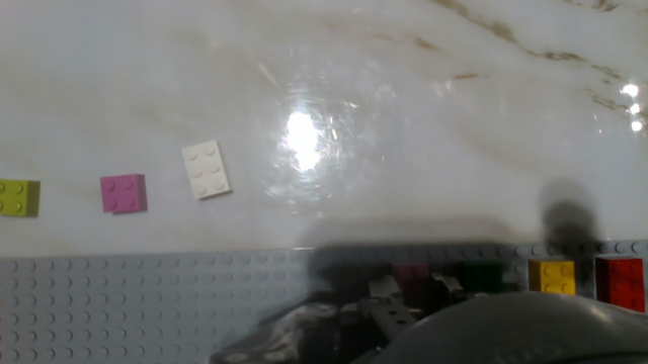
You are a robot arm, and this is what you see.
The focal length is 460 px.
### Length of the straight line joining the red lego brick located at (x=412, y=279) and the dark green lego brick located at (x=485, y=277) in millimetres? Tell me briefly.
Around 33 mm, point to point.

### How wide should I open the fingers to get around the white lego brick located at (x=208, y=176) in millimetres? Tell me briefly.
Around 15 mm across.

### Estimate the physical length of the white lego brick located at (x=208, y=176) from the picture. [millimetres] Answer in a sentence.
It's about 23 mm long.

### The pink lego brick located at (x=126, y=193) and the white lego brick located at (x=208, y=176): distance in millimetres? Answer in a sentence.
That's roughly 37 mm.

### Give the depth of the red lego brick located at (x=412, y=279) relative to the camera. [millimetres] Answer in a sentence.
That's 213 mm.

